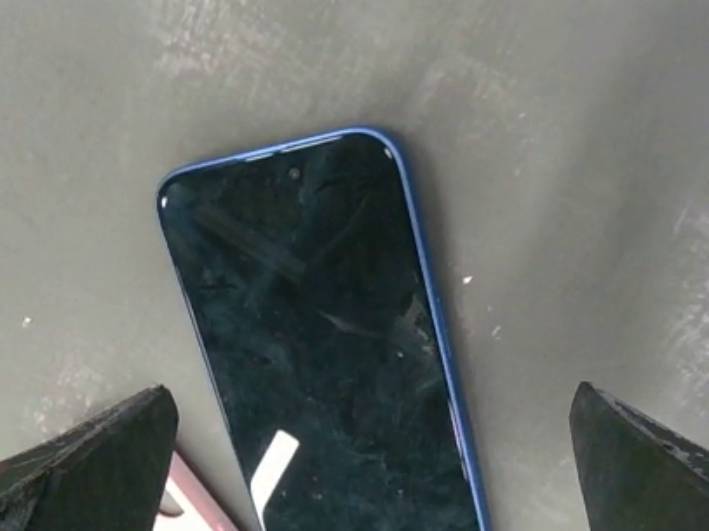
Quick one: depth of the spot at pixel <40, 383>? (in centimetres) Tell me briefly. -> That's 22.8 cm.
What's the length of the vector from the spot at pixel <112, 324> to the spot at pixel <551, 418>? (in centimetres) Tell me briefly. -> 13.5 cm
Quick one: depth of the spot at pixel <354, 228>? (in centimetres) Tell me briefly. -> I'd say 17.4 cm.
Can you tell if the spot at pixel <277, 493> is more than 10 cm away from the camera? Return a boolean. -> True
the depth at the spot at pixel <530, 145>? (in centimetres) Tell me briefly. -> Roughly 16.7 cm.
